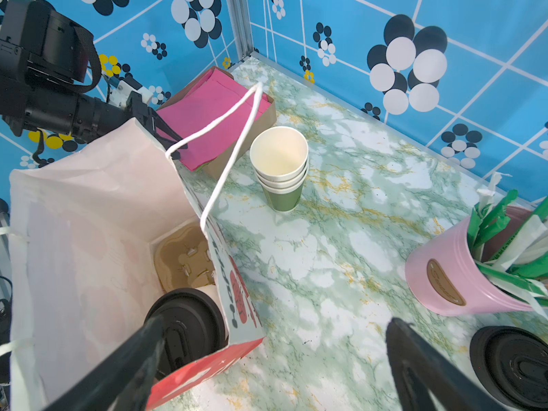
Estimate how much forward motion is left before the fingertips draw even with the pink cup located at [448, 284]. I need it in centimeters.
=> 15.1
For the next grasp on the pink cup located at [448, 284], shift left or shift right?
=> right
Can you tell me the distance from the gripper's fingers to the black lid located at [521, 373]? I need it in centimeters.
=> 39.8
